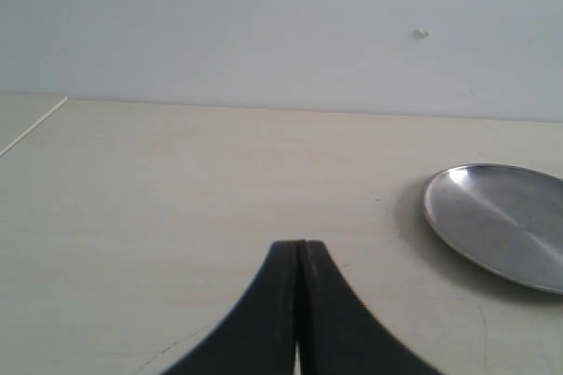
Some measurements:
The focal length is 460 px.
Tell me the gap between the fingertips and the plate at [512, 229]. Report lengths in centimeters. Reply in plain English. From the fingertips, the distance to the plate at [512, 229] comes to 40.4 cm.
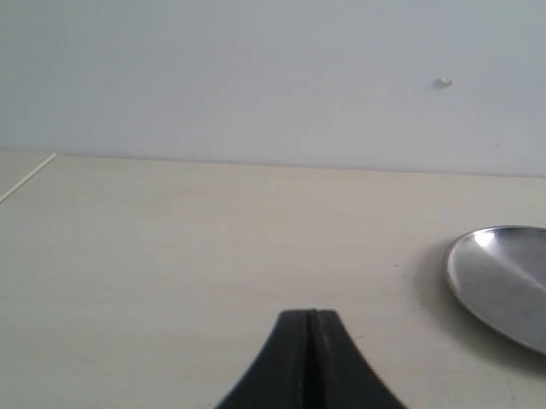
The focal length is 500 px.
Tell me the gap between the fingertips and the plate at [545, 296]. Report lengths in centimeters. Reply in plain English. From the fingertips, the distance to the plate at [545, 296] comes to 40.7 cm.
